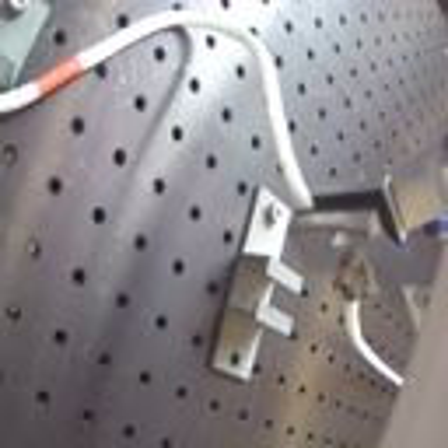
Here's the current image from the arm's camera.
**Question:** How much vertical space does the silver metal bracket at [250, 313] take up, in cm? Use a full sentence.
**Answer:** The silver metal bracket at [250, 313] rises 2.9 cm from the table.

